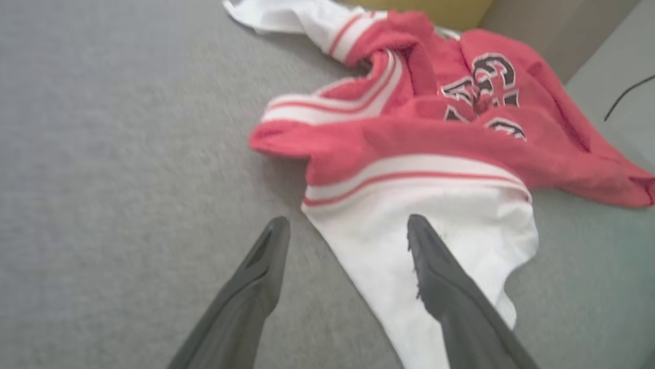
camera range to point (550, 345): 6.1 in
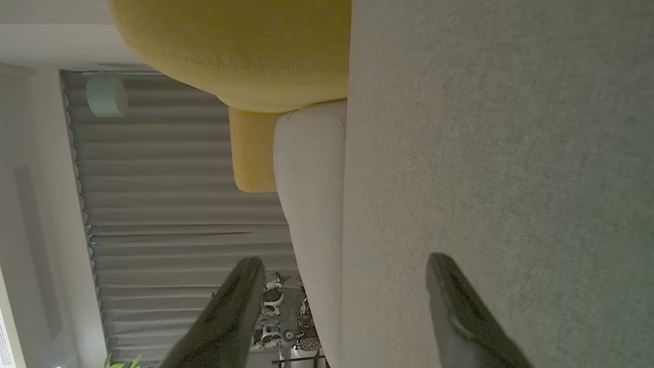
camera range to point (171, 219): 151.9 in
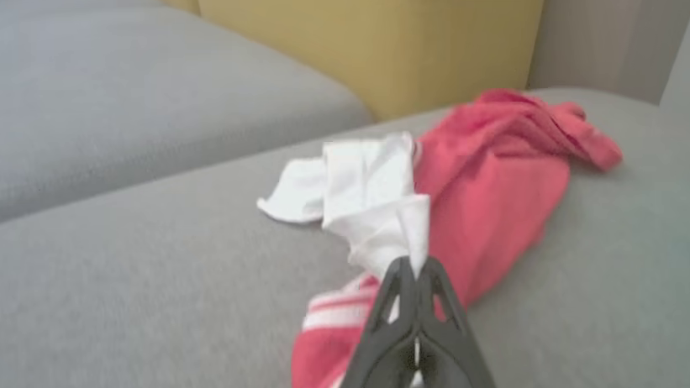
camera range to point (50, 359): 8.5 in
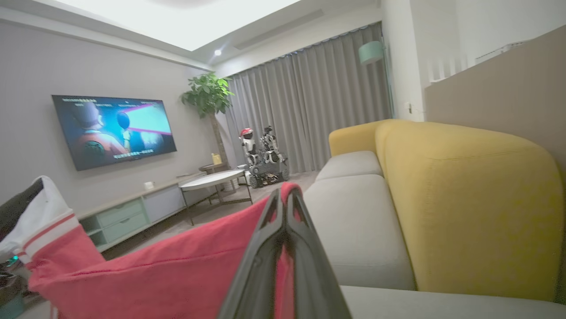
camera range to point (92, 101): 85.5 in
